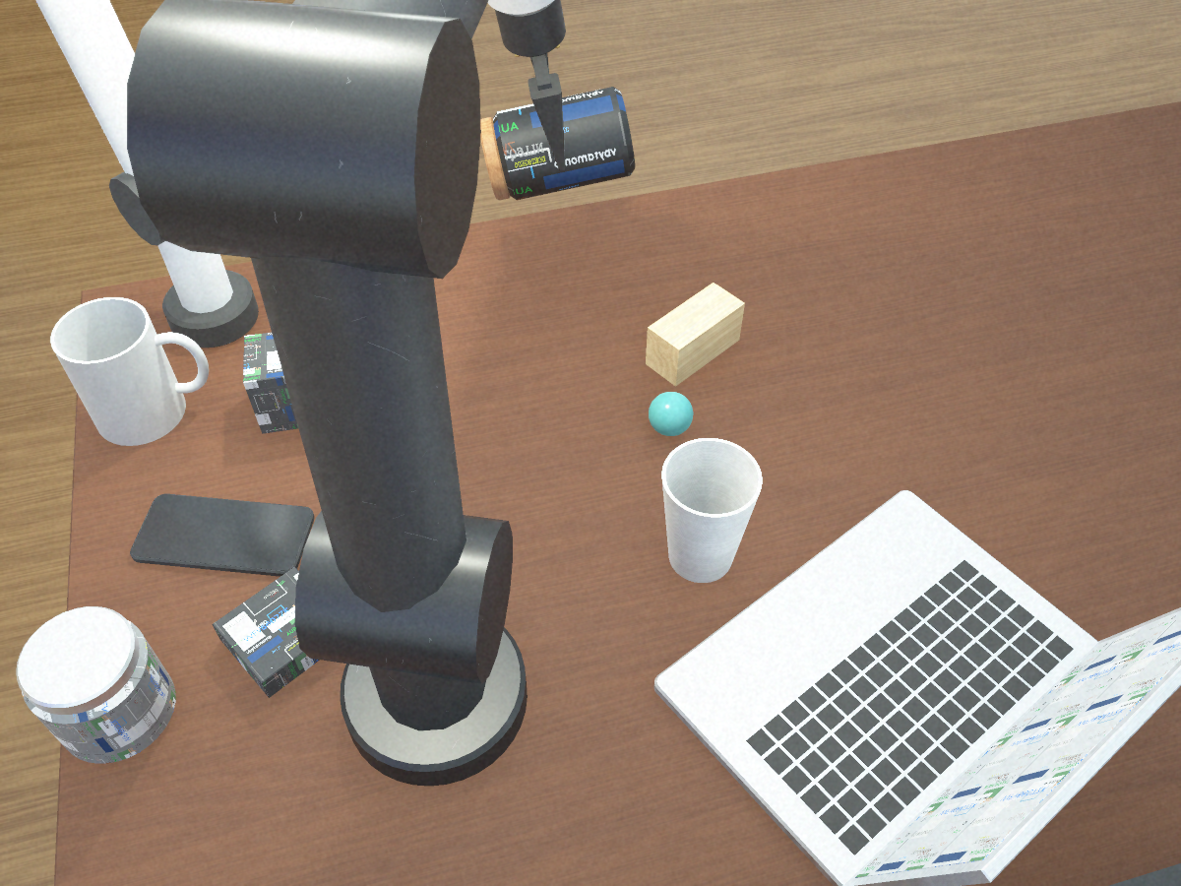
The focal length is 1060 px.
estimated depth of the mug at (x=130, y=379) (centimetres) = 96
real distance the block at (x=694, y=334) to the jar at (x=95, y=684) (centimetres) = 60
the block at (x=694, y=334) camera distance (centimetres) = 104
